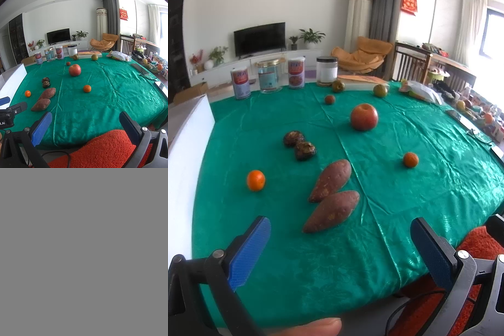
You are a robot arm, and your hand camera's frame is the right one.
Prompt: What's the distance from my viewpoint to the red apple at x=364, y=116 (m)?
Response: 0.360 m.

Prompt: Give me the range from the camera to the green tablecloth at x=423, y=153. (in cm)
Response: 35.6 cm.

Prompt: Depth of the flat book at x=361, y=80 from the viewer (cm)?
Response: 59.4 cm.

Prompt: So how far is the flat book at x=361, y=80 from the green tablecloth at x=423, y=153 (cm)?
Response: 40.4 cm.

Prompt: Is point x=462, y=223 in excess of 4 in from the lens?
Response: Yep.

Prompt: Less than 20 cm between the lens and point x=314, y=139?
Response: Nope.

